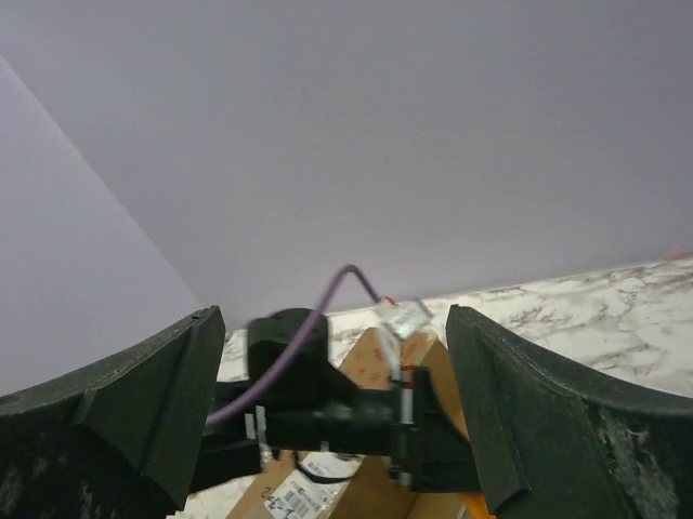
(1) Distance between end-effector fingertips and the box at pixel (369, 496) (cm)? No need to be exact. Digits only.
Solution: 45
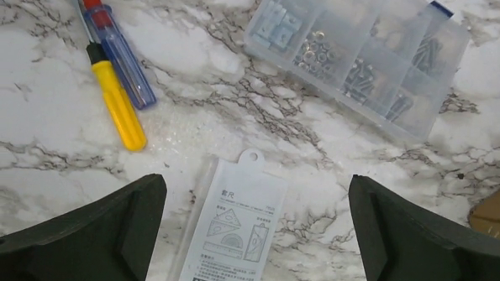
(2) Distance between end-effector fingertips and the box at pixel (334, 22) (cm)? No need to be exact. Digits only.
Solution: 25
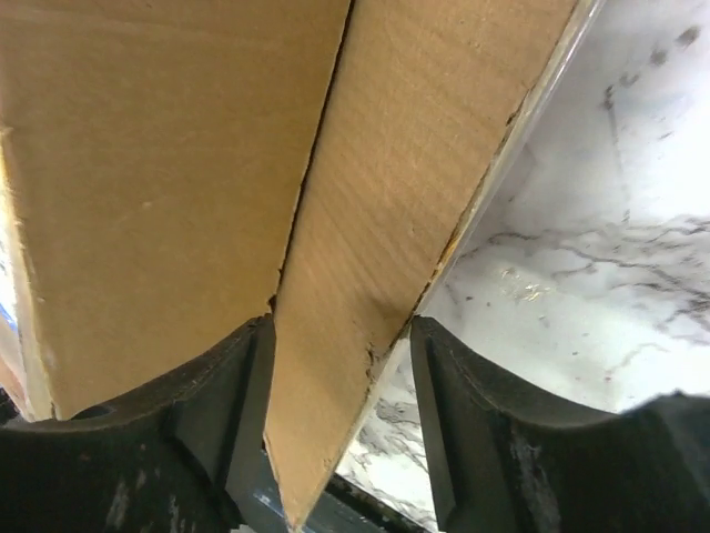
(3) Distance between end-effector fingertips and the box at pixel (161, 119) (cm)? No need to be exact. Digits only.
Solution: 9
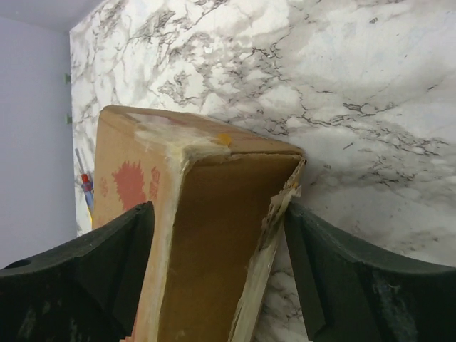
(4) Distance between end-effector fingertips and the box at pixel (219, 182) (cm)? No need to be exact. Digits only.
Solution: 2
